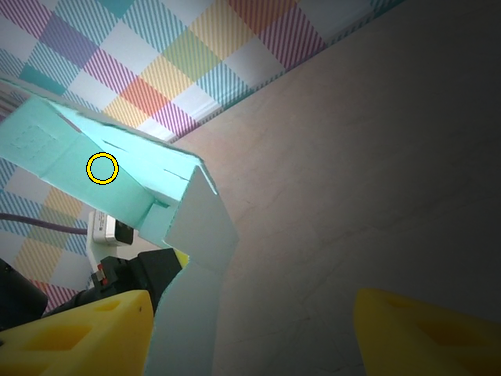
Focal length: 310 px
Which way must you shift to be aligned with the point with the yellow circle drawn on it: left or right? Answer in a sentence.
Relative to the gripper, the point with the yellow circle drawn on it is on the left.
